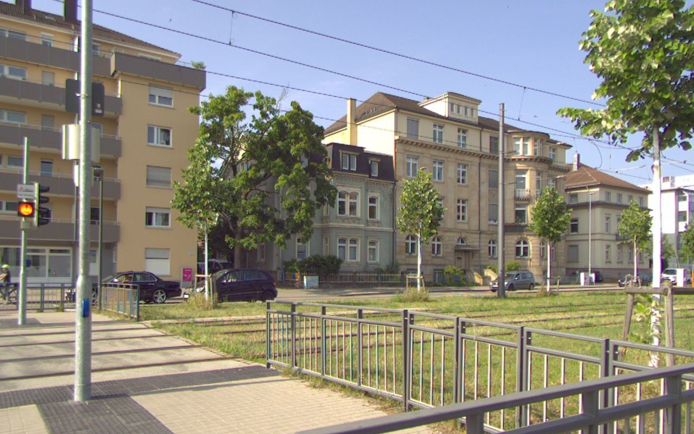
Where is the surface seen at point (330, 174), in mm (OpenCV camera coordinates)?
(-1503, -3452, 43870)

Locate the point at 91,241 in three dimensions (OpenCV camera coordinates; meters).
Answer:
(-17.34, 1.55, 32.95)

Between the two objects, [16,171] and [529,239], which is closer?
[16,171]

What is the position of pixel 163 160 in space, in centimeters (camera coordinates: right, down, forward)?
(-1289, -387, 3498)

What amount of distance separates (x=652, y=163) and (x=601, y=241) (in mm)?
71866

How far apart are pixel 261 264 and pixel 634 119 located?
3872cm

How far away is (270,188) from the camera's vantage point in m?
36.7

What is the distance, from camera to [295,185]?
3436cm

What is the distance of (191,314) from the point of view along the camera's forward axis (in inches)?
551

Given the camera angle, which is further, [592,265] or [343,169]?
[592,265]

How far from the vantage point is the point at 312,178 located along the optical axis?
1743 inches

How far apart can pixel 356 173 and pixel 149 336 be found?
3644 cm

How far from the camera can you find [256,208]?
38.1m

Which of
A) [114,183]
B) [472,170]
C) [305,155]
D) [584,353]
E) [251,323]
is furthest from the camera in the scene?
[472,170]

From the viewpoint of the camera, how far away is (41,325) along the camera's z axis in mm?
10982

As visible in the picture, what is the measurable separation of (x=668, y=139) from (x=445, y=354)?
445 cm

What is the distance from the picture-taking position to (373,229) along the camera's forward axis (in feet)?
158

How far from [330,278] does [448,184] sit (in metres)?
19.6

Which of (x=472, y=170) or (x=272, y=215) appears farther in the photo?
(x=472, y=170)

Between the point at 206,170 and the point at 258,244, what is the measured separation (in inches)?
986

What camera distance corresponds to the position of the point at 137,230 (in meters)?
33.5

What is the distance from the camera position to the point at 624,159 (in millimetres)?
7078

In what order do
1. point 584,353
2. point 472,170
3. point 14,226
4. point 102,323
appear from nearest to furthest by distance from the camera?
point 584,353 < point 102,323 < point 14,226 < point 472,170
